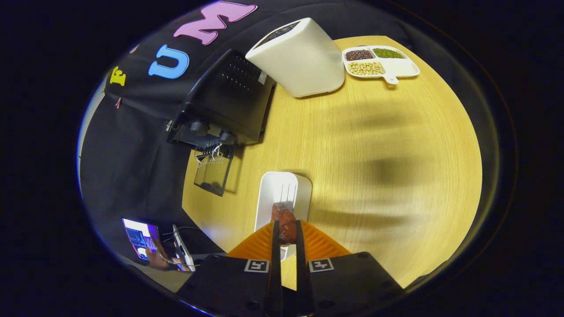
The camera depth at the point at (406, 133) is 15.0 centimetres.
The point at (242, 183) sits deeper in the scene than the point at (372, 174), by 16.3 centimetres.
The point at (312, 220) sits 21.8 centimetres from the camera.
Of the point at (400, 164) and the point at (261, 134), the one sitting further away is the point at (261, 134).
As the crow flies, the point at (312, 220) to the point at (406, 133) is 21.5 centimetres.
The distance from the camera to the point at (238, 131) is 27.2 centimetres.
Going straight from the point at (400, 164) to the point at (242, 183) covers 32.9 centimetres.
